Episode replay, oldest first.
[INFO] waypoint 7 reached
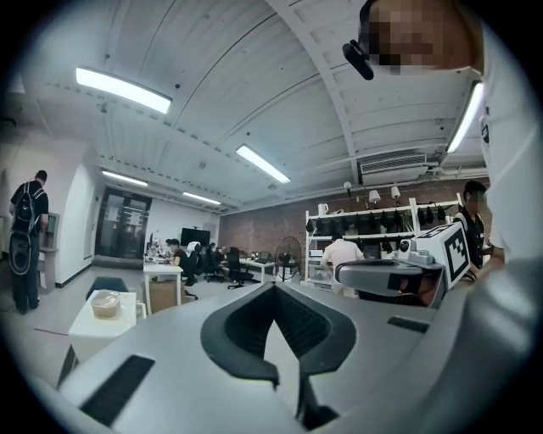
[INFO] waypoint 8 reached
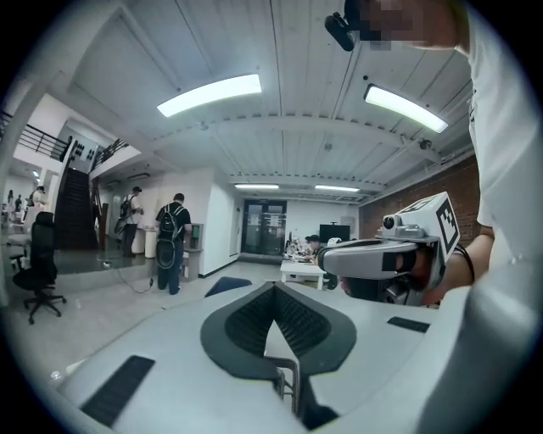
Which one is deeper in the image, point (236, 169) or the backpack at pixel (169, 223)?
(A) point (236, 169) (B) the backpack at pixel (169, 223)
A
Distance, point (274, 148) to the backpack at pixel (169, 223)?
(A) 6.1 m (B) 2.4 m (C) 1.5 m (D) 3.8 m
B
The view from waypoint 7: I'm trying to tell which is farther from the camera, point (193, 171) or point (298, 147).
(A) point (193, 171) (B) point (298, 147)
A
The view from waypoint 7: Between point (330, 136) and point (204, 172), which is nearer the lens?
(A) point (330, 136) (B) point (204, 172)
A
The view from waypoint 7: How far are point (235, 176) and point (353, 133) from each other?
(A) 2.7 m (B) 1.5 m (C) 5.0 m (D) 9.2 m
A
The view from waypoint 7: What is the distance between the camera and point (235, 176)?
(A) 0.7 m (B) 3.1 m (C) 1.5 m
B
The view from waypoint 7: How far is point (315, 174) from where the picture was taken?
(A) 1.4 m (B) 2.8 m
B
